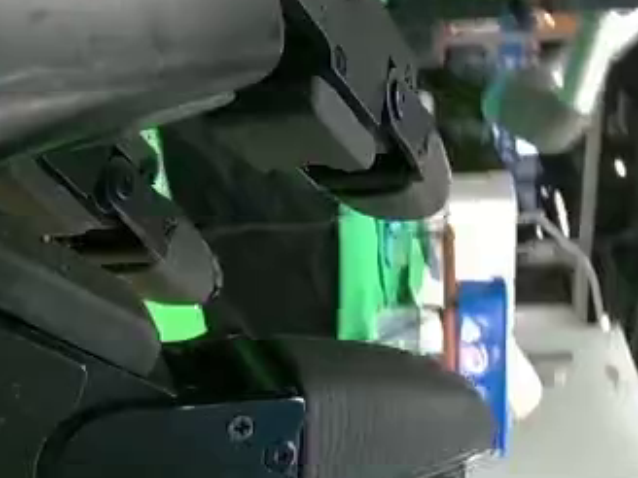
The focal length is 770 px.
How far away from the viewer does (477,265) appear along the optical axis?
214.3 cm

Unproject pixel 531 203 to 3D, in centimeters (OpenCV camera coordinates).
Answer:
(172.7, -28.7, 630.7)

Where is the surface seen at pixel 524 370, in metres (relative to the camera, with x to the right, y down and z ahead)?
(0.298, 0.193, 1.116)

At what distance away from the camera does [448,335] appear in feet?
3.470

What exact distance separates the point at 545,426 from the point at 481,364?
0.503 metres

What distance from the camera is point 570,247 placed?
19.841ft

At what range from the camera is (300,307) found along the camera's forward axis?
0.946 metres

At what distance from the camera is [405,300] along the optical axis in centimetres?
126.1

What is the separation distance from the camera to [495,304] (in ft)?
3.429

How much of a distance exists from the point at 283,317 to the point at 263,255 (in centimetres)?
8.8

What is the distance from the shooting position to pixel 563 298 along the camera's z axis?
6.047 m

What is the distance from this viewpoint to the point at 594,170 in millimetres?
6169

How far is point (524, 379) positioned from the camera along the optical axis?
1.118m

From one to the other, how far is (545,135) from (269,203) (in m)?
0.821

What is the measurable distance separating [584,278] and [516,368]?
5.209 m

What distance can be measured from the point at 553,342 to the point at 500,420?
67.6 cm

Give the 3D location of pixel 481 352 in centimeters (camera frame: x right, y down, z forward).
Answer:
(22.0, 15.6, 104.4)
